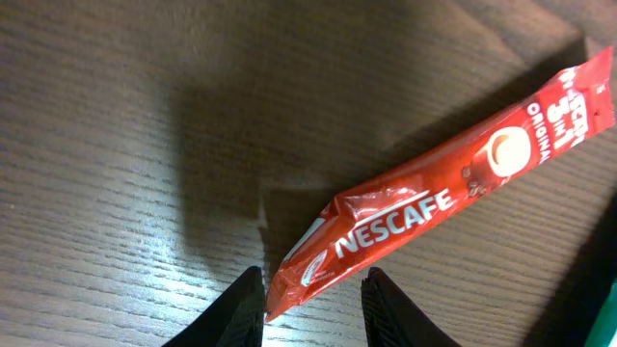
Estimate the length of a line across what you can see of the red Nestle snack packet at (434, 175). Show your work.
True size ≈ 2.4 cm
Endpoints: (422, 155), (455, 212)
Size in the image = sqrt((455 - 422)^2 + (212 - 155)^2) = 66 px
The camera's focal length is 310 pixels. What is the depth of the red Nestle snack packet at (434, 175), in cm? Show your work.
Distance = focal length * true size / size in the image = 310 * 2.4 / 66 = 11.3 cm
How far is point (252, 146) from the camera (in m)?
0.111
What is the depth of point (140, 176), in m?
0.107
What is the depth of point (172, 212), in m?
0.111
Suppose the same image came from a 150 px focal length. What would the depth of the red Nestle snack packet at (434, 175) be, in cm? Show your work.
Distance = focal length * true size / size in the image = 150 * 2.4 / 66 = 5.5 cm
